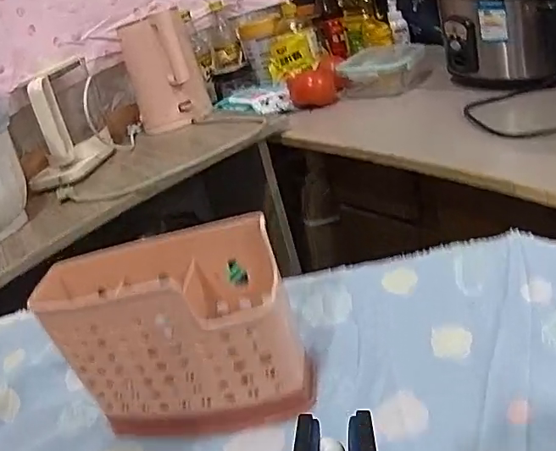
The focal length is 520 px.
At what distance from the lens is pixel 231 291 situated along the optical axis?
401 millimetres

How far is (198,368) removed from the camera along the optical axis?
1.200ft

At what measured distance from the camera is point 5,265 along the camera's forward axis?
694 millimetres

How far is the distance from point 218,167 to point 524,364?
81.6cm

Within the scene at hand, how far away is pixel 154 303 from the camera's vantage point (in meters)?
0.336

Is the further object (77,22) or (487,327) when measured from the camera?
(77,22)

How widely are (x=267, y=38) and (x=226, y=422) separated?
3.043 feet

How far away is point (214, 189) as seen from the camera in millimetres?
1117

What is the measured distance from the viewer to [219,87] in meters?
1.155

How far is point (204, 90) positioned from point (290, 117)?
0.203 meters

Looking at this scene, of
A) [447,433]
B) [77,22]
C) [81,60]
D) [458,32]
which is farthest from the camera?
[77,22]

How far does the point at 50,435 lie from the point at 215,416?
0.604 feet

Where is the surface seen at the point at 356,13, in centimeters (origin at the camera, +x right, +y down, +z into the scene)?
(16.6, -49.0, 112.7)

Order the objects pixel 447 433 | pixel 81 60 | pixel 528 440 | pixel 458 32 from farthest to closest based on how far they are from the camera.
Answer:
pixel 81 60 > pixel 458 32 > pixel 447 433 > pixel 528 440

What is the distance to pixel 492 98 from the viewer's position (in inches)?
32.71

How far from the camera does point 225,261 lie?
15.28 inches

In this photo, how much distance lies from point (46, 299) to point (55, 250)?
1.195 feet

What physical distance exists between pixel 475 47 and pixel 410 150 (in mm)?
297

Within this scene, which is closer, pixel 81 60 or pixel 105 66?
pixel 81 60

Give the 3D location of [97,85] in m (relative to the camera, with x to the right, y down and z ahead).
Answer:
(-0.393, -0.312, 1.071)

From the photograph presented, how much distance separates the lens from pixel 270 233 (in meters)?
1.058

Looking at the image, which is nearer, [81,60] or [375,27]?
[81,60]

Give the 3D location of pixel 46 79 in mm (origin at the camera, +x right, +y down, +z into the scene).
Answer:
(-420, -273, 864)
